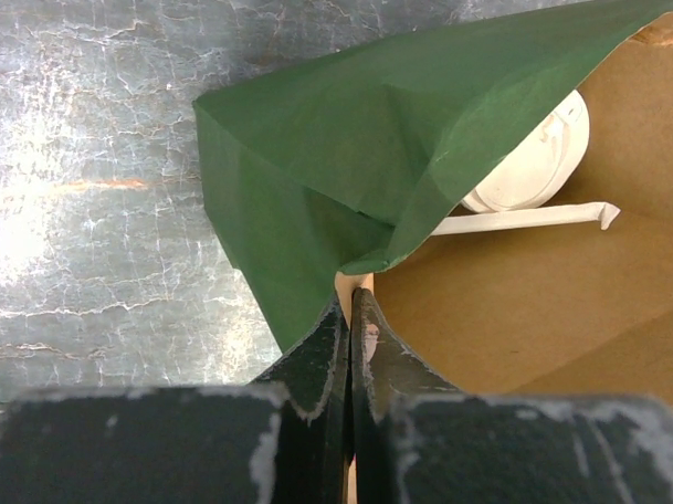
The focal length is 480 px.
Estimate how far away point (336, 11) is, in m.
0.32
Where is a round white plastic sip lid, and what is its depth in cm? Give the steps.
Pixel: (527, 178)
Edge pixels: (493, 211), (588, 118)
Apparent span = √((588 - 493)² + (211 - 118)²) = 133 px
Actual span ≈ 7.6 cm
Distance from the camera = focal length · actual span / apparent span = 480 · 7.6 / 133 = 27.4 cm
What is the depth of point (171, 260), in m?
0.33
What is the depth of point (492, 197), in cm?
27.9
